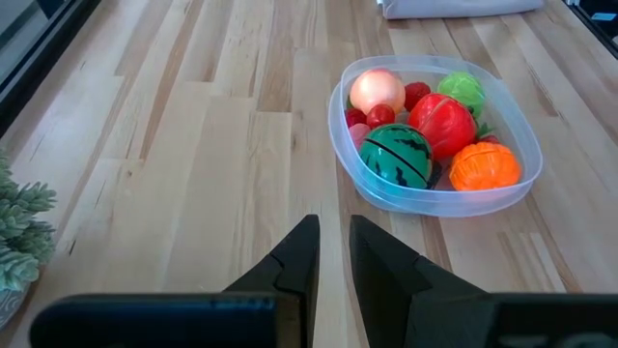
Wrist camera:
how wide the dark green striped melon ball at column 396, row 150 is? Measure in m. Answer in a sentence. The breadth of the dark green striped melon ball at column 396, row 150 is about 0.057 meters.
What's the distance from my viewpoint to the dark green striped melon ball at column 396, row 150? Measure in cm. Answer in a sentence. Relative to the camera, the dark green striped melon ball at column 396, row 150 sits at a depth of 24.1 centimeters.
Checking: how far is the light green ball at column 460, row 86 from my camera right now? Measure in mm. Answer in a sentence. The camera is separated from the light green ball at column 460, row 86 by 293 millimeters.
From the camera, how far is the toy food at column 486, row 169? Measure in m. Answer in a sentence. Seen from the camera, the toy food at column 486, row 169 lies at a depth of 0.239 meters.
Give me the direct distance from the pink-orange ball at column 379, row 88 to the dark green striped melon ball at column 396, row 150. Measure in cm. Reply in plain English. Straight-line distance, the pink-orange ball at column 379, row 88 to the dark green striped melon ball at column 396, row 150: 7.6 centimeters.
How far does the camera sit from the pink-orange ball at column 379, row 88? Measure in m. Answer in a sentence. The pink-orange ball at column 379, row 88 lies at roughly 0.287 meters from the camera.
